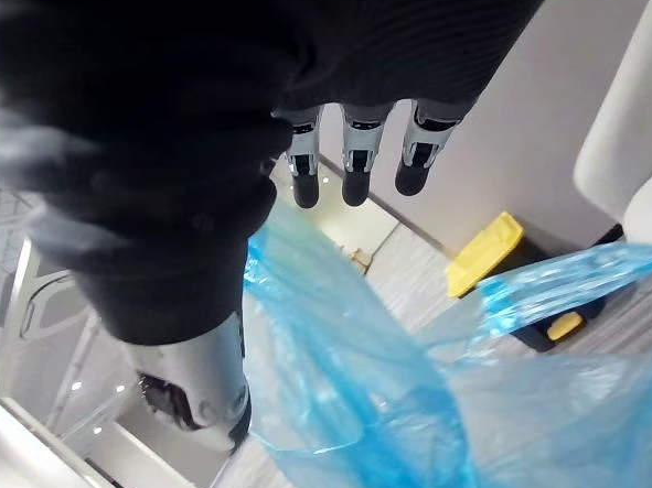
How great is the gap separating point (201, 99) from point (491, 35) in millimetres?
49

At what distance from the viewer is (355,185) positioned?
0.664 feet

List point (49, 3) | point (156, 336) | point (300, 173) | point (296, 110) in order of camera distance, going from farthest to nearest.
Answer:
1. point (300, 173)
2. point (296, 110)
3. point (156, 336)
4. point (49, 3)

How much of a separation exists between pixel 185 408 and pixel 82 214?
39mm

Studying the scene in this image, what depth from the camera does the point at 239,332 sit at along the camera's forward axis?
0.065 metres

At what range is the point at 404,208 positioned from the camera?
4.934 feet

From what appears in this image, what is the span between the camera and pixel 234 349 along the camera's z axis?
2.43 inches

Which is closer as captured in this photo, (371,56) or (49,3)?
(49,3)

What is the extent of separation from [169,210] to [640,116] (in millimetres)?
1027

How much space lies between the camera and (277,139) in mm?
51

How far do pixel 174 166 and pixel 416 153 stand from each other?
0.106 m

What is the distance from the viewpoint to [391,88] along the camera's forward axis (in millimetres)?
65

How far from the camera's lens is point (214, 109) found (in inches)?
1.66

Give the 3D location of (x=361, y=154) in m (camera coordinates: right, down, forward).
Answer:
(0.019, -0.049, 0.186)

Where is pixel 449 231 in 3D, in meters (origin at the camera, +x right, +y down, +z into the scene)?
(0.532, -0.051, 1.473)

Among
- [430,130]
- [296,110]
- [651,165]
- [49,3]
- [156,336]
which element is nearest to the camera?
[49,3]

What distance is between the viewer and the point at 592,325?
112.2cm

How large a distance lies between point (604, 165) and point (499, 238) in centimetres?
47.6

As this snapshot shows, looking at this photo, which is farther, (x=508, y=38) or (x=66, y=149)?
(x=508, y=38)

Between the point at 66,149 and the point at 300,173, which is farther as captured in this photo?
the point at 300,173

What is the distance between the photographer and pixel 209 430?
6.3 cm

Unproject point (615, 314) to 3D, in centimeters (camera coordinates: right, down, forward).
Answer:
(91.2, 22.5, 107.5)
